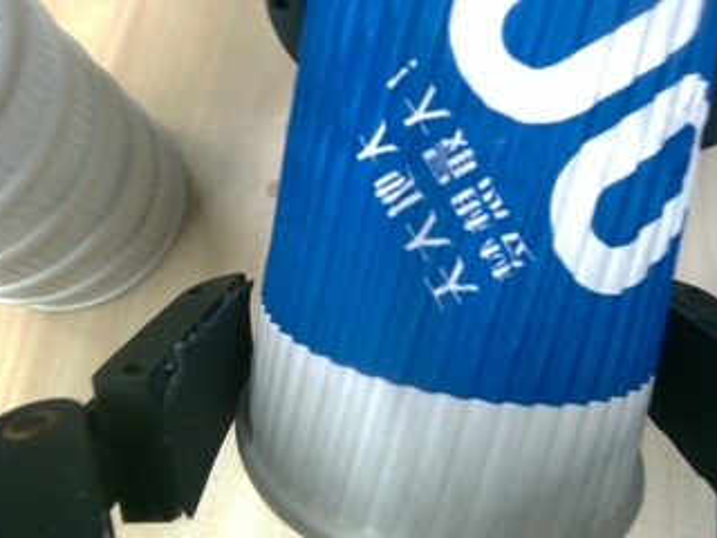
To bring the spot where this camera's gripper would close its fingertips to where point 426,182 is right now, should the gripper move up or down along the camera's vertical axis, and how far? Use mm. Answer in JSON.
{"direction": "up", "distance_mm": 17}

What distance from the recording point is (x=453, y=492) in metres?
0.056

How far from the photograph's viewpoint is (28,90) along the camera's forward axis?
0.354 feet

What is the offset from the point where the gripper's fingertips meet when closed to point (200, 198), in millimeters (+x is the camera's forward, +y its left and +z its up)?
(63, 72, 33)

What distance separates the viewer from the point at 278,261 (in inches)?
2.47

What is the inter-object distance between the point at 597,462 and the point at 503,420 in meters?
0.017

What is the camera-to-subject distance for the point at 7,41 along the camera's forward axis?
0.103m

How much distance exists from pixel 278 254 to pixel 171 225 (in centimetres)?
11.9

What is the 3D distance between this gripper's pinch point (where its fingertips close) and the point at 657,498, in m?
0.097

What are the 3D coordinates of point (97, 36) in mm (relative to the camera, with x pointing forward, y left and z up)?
(198, 103, 92)

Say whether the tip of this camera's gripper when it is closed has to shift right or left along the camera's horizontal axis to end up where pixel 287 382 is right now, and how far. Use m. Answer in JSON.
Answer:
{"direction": "left", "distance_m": 0.026}

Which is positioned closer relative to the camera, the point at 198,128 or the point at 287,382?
the point at 287,382

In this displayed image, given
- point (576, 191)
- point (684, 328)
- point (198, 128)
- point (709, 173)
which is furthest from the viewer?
point (198, 128)

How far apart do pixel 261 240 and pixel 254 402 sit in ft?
0.336

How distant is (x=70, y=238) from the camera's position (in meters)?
0.134

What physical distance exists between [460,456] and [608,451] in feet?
0.067

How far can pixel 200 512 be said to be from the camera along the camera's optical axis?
5.93 inches

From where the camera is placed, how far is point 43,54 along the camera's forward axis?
0.113 meters

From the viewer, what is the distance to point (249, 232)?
0.171 meters

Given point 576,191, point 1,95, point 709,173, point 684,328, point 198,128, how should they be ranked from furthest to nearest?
point 198,128 > point 709,173 > point 1,95 > point 684,328 > point 576,191

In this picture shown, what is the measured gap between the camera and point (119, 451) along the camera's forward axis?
0.067 metres

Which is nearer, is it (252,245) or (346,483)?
(346,483)

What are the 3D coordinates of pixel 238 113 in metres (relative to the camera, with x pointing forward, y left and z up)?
(0.183, 0.044, 0.058)

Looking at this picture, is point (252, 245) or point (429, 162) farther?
point (252, 245)

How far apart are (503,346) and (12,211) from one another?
116 millimetres

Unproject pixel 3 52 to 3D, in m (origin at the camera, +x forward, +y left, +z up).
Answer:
(0.101, 0.071, 0.043)
